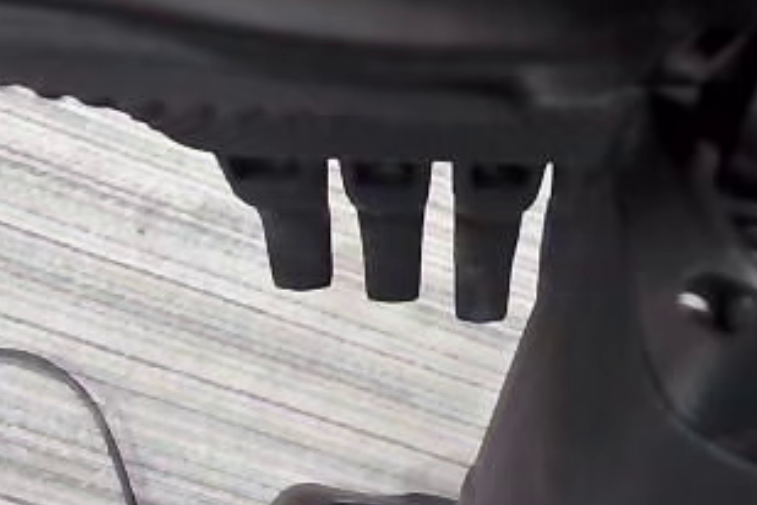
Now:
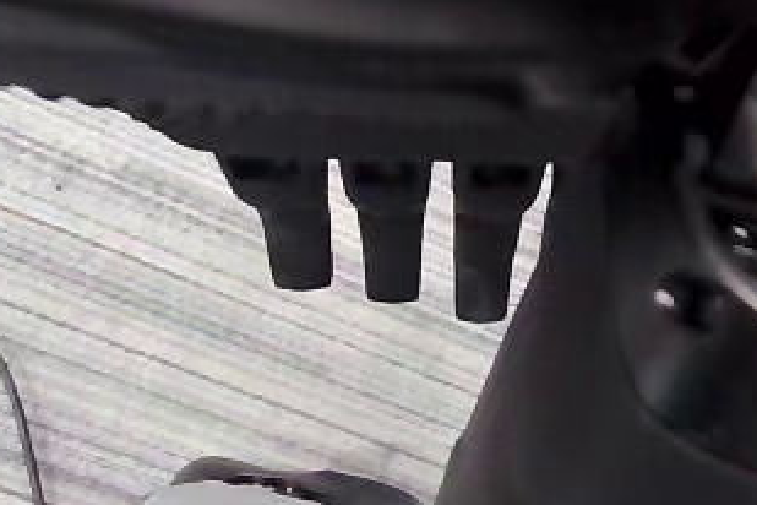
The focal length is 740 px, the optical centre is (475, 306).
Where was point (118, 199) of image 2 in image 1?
moved
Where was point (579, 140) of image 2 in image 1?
on the gripper
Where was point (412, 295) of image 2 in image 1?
on the gripper
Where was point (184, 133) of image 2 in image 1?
on the gripper
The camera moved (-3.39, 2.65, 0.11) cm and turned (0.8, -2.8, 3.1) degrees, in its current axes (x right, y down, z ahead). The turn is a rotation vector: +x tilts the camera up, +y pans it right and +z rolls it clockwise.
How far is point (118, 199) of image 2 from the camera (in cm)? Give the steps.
Same point in image 1: it moved, so can't triangulate
Depth by eye ≈ 5.9 cm
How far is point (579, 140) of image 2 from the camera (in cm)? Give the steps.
Same point in image 1: it moves with the camera, so can't triangulate
Depth by eye ≈ 7.1 cm
